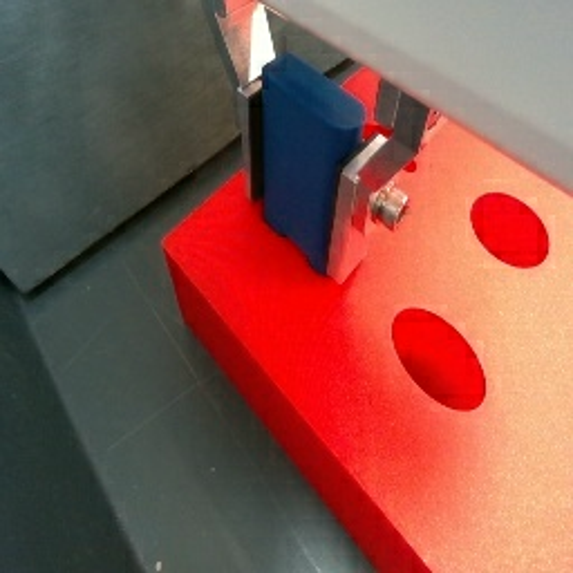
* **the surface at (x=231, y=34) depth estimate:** 4.7in
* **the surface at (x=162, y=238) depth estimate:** 8.5in
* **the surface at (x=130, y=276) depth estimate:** 8.0in
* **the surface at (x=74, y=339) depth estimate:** 7.3in
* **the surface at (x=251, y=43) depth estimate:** 4.9in
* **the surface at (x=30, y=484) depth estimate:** 4.7in
